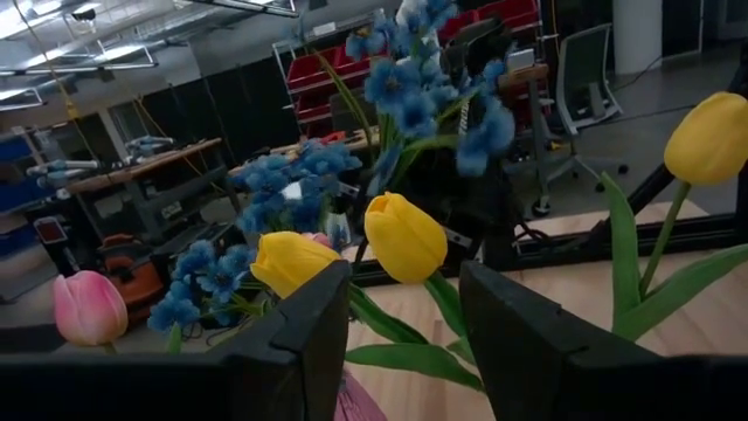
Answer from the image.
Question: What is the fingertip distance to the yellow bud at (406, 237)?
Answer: Measured from the fingertips, the yellow bud at (406, 237) is 62 millimeters away.

